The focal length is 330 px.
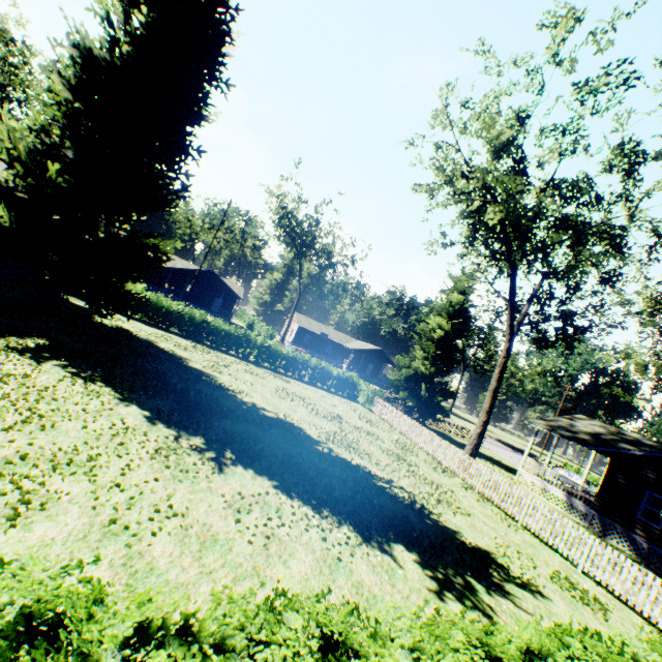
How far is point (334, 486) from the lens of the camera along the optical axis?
402 inches

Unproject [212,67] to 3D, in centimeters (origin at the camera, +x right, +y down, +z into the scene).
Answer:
(-563, -1251, 1573)

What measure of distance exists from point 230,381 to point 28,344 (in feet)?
27.8

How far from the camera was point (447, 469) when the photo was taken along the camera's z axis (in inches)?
750

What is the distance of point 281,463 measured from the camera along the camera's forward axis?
10.2 metres

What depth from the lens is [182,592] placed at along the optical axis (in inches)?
183

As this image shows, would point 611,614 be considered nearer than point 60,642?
No

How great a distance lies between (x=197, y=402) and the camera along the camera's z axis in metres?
12.2

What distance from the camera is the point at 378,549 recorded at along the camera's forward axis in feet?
25.6

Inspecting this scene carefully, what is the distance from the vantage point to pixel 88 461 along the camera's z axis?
21.2 ft

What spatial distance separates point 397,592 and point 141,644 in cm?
591

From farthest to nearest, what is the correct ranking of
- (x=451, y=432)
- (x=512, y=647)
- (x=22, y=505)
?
(x=451, y=432) > (x=22, y=505) > (x=512, y=647)

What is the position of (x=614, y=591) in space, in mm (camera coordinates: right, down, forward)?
(9469, 8676, 11039)

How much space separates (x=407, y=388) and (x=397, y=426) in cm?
1008

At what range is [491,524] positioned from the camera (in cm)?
1285

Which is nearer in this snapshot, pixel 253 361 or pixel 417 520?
pixel 417 520

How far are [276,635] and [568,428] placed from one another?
2801 cm

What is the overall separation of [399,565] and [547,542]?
1021cm

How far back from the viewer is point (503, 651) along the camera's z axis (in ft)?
12.2

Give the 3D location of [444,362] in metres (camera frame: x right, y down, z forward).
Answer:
(11.02, 3.07, 32.22)

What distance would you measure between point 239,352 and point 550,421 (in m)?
24.8

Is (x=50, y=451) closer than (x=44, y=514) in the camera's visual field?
No

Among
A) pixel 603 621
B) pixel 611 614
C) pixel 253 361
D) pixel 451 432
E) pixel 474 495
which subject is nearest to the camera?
pixel 603 621
